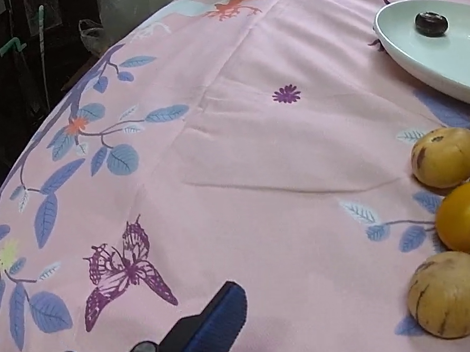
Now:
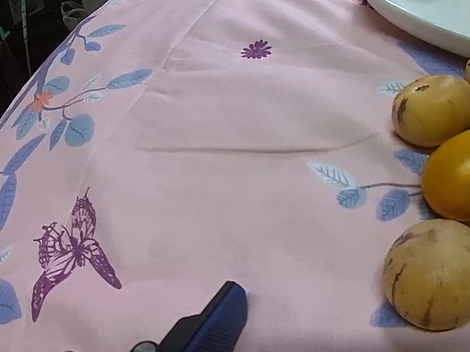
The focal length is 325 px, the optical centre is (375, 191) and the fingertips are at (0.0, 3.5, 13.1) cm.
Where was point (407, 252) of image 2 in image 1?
[430, 275]
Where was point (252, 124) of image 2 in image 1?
[289, 166]
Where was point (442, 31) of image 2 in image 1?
[453, 84]
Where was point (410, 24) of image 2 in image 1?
[424, 75]
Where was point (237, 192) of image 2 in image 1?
[280, 225]
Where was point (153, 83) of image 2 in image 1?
[191, 120]
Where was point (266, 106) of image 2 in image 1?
[301, 150]
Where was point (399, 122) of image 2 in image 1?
[418, 168]
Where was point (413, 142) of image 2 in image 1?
[430, 184]
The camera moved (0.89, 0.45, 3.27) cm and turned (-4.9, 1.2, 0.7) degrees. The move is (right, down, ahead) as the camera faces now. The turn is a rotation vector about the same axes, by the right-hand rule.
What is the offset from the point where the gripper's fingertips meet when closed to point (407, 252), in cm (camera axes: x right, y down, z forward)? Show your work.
Match in image 1: (430, 275)
Lens distortion: too large to triangulate
Depth ≈ 11.0 cm
Right of the camera = (x - centre x) · depth / focal length = (407 - 375) · 11.0 / 325 = 1.1 cm
Down from the camera = (y - centre y) · depth / focal length = (252 - 191) · 11.0 / 325 = 2.1 cm
Offset = (right, down, depth) - fingertips = (1.1, 2.1, 11.0) - (0.0, 3.5, 13.1) = (1.1, -1.4, -2.1) cm
Would the fingertips close on that exact spot? no
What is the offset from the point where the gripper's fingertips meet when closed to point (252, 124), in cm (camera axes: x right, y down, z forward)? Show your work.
Match in image 1: (289, 166)
Lens distortion: too large to triangulate
Depth ≈ 17.3 cm
Right of the camera ≈ -7.1 cm
Down from the camera ≈ -3.8 cm
Offset = (right, down, depth) - fingertips = (-7.1, -3.8, 17.3) - (0.0, 3.5, 13.1) = (-7.1, -7.3, 4.2) cm
Would the fingertips close on that exact spot? no
